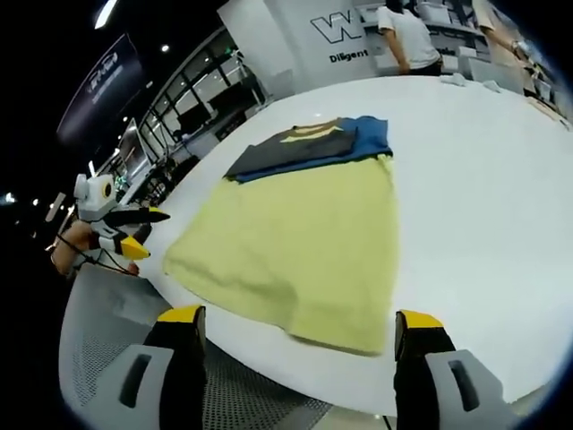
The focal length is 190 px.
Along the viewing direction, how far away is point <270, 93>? 80.6in
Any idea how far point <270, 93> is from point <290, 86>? 13.8in
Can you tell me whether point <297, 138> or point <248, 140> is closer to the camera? point <297, 138>
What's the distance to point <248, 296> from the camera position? 7.0in
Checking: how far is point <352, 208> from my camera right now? 7.9in
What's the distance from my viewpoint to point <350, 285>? 5.7in
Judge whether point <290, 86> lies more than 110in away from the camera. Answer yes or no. no
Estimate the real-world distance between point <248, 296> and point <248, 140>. 21.6in
